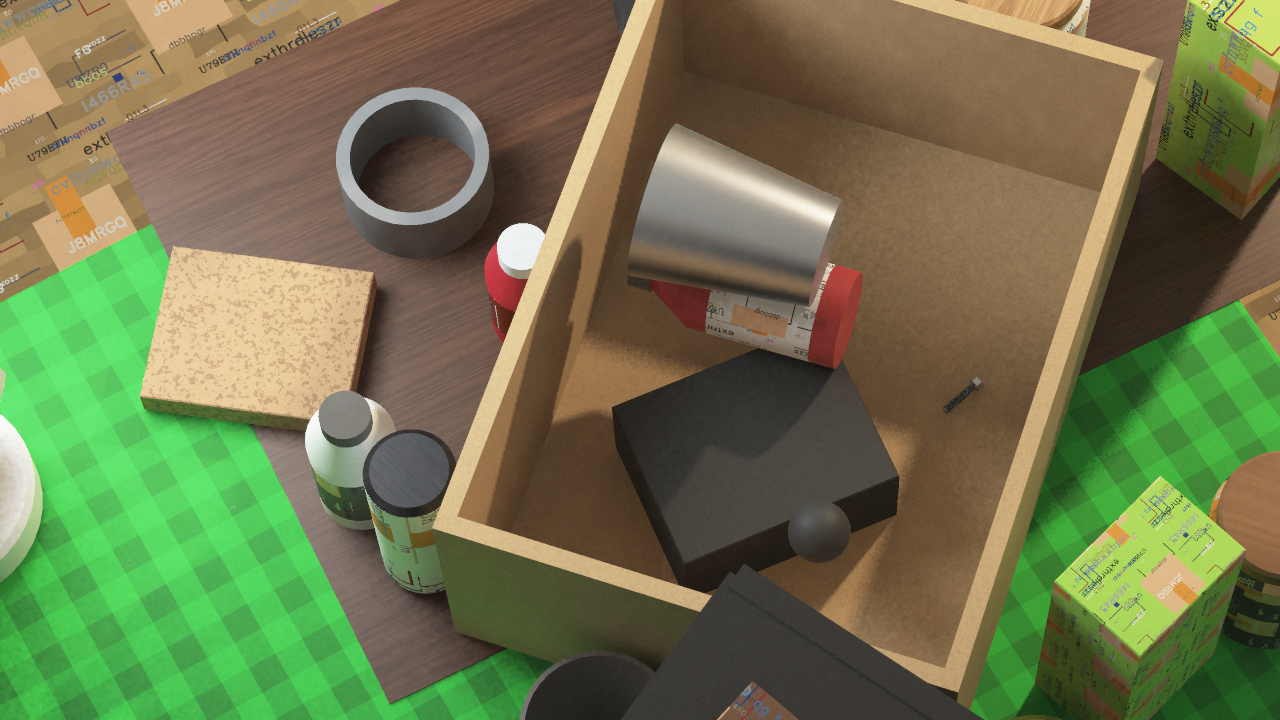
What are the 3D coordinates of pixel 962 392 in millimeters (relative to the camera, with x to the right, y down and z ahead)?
(192, 19, 2359)

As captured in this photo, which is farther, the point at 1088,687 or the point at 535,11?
the point at 535,11

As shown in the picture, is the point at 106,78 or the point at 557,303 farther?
the point at 106,78

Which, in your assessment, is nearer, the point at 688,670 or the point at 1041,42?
the point at 688,670

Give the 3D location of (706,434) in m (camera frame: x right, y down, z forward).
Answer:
(0.039, 0.043, 2.292)

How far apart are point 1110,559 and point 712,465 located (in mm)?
260

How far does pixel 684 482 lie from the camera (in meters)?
2.280

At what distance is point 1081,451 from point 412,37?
49.4 cm

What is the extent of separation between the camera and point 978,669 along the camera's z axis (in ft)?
7.379

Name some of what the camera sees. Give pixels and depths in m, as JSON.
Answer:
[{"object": "cup", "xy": [731, 224], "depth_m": 2.200}]

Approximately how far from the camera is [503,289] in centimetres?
232.1

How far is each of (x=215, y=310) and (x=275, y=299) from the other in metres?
0.037

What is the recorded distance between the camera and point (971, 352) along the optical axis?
7.793 feet

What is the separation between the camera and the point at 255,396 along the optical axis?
7.735 feet

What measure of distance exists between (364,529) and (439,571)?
7.2 centimetres

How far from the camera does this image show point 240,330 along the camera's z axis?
2375 millimetres

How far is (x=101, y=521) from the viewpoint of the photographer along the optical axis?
2.353 meters

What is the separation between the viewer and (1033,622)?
2.311 metres
